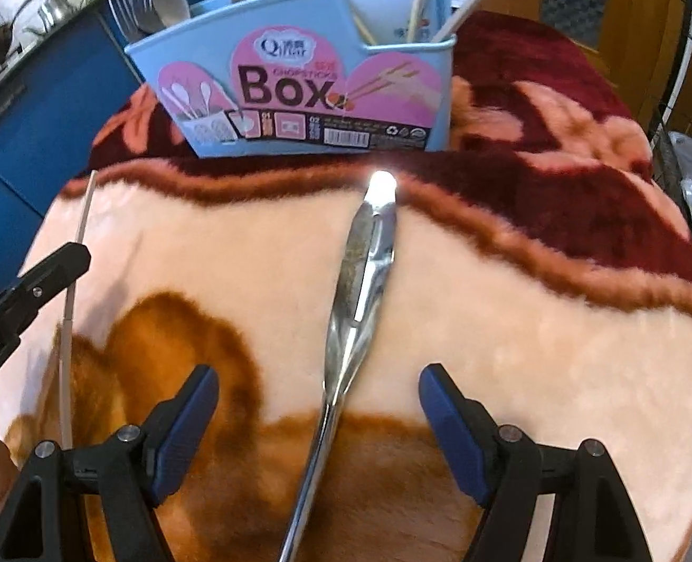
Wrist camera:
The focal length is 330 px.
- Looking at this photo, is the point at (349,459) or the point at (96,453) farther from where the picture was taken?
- Probably the point at (349,459).
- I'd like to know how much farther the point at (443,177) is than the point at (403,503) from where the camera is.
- It's 6.4 centimetres deeper.
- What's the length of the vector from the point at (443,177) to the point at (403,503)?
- Roughly 15.6 centimetres in a straight line.
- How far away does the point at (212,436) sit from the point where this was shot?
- Looks like 12.2 centimetres.
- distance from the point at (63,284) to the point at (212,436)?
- Around 11.2 centimetres, point to point.
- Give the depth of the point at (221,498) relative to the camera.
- Looks like 10.8 centimetres.
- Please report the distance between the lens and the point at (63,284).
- About 12.1 centimetres.
